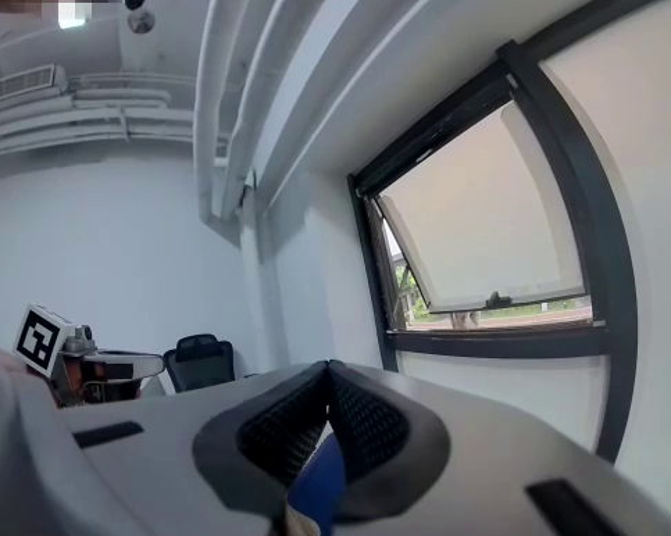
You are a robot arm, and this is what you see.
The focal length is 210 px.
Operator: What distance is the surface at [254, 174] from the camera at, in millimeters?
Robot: 1350 mm or so.
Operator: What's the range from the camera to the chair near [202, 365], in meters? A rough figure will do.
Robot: Depth: 1.21 m.
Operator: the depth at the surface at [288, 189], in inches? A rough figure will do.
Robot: 46 in, roughly.
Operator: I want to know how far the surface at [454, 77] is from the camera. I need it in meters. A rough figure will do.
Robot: Maybe 0.49 m.
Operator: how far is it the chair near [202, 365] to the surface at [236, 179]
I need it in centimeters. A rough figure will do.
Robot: Best guess: 123 cm.
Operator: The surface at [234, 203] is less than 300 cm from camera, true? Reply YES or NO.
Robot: YES.
